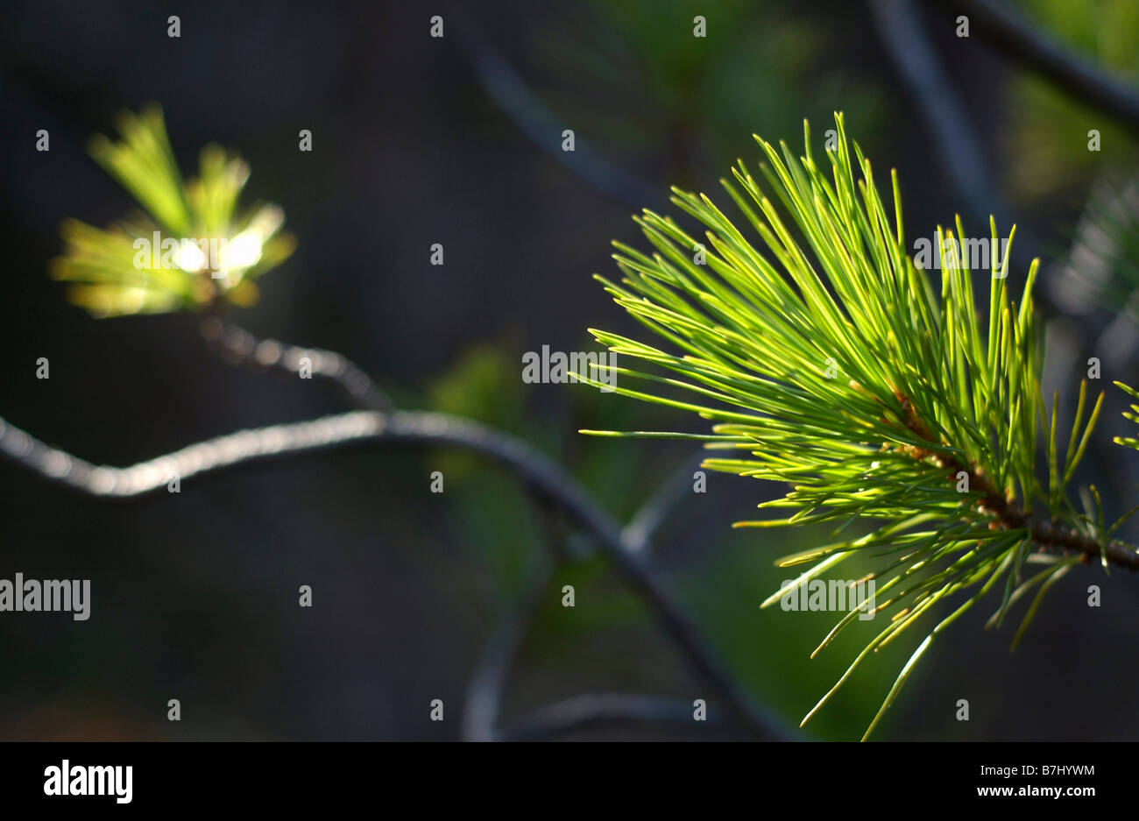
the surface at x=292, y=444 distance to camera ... 340mm.
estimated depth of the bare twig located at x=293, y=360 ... 356mm.
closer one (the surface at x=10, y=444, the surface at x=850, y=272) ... The surface at x=850, y=272.
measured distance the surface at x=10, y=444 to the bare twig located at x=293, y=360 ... 84mm.
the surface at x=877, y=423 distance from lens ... 236mm.
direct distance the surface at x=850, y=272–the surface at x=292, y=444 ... 183mm.
